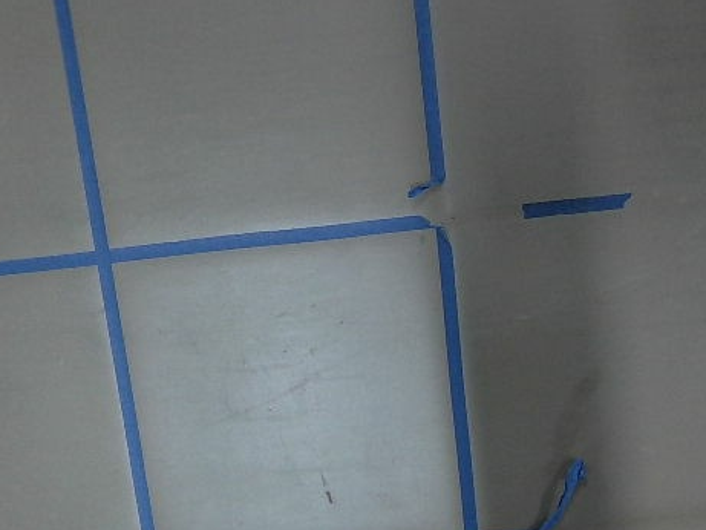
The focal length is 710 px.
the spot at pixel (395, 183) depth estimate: 19in.
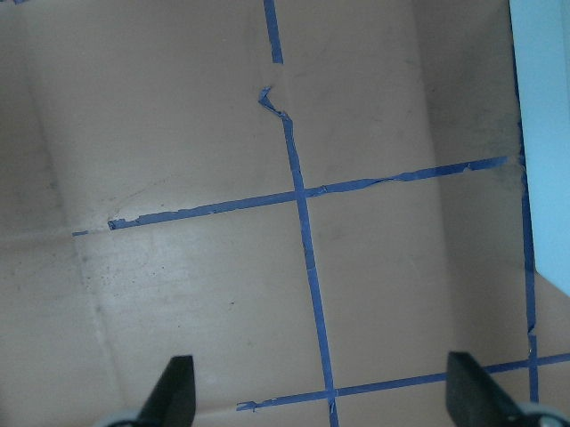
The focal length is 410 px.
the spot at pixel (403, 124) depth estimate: 17in.
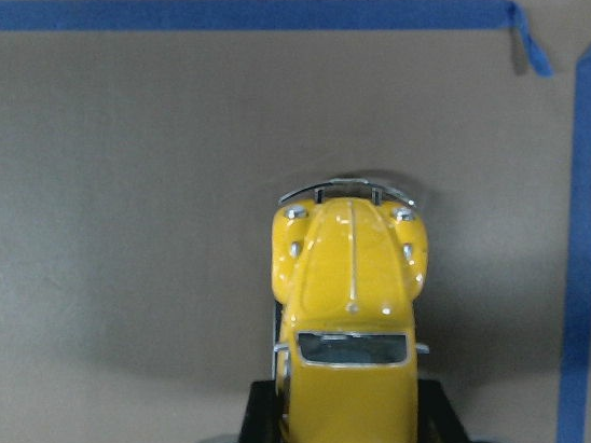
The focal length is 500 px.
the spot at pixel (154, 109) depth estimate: 7in.
